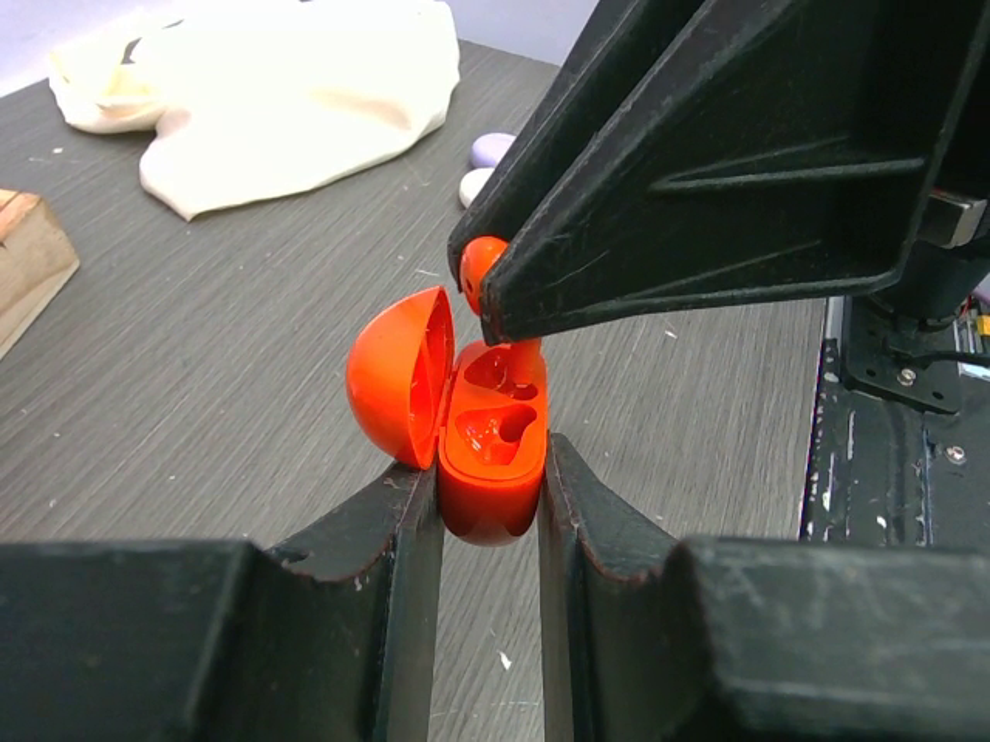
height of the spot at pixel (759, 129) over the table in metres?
It's 0.230m up.

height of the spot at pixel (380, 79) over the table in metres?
Its height is 0.054m.

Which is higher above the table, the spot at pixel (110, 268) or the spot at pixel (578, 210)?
It's the spot at pixel (578, 210).

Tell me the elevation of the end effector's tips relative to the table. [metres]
I'd estimate 0.153m.

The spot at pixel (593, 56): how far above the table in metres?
Its height is 0.232m.

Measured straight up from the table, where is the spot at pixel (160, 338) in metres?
Its height is 0.000m.

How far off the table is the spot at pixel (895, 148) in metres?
It's 0.229m up.

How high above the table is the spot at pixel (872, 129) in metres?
Its height is 0.230m.

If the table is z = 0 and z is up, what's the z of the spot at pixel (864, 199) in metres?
It's 0.219m up.

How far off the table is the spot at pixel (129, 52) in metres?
It's 0.046m up.

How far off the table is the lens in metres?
The camera is at 0.278m.

